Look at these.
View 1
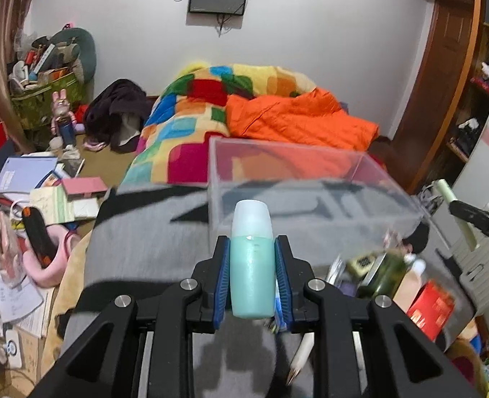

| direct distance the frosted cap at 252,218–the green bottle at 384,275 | 160 mm |
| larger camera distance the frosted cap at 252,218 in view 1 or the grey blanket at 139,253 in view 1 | the grey blanket |
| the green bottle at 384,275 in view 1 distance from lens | 180 mm |
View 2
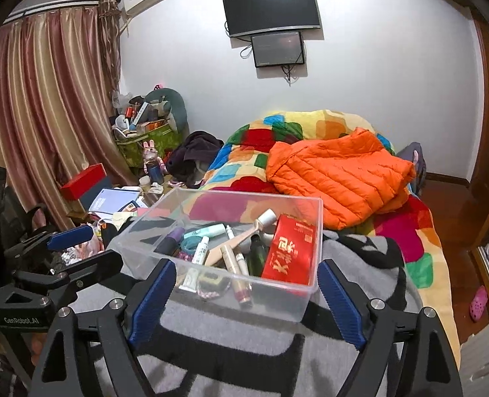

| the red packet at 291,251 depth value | 246 mm |
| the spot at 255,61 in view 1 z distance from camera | 1496 mm |
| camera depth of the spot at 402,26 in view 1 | 1212 mm |
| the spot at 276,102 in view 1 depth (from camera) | 642 mm |
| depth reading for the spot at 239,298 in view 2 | 197 mm |
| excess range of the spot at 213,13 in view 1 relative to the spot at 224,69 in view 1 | 326 mm |
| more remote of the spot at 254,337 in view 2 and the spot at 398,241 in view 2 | the spot at 398,241 in view 2 |
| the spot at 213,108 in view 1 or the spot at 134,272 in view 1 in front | the spot at 134,272 in view 1 |
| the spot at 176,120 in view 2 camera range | 1737 mm |
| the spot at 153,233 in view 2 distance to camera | 306 mm |
